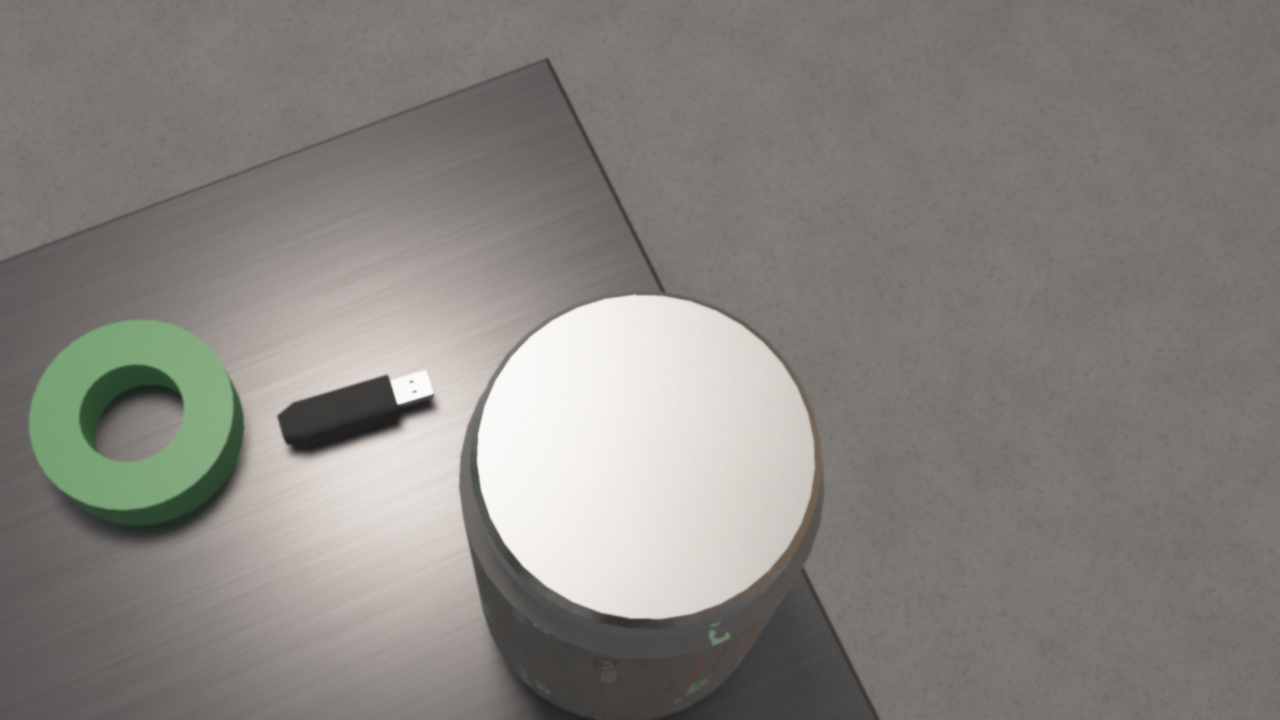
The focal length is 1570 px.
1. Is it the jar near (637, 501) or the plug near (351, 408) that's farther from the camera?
The plug.
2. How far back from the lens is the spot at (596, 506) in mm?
Approximately 361 mm.
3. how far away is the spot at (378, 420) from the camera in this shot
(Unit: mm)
Maybe 503 mm.
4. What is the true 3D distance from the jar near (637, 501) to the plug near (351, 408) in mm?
165 mm
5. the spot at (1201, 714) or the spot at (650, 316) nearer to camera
Looks like the spot at (650, 316).
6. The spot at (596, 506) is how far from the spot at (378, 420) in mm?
Best guess: 161 mm.
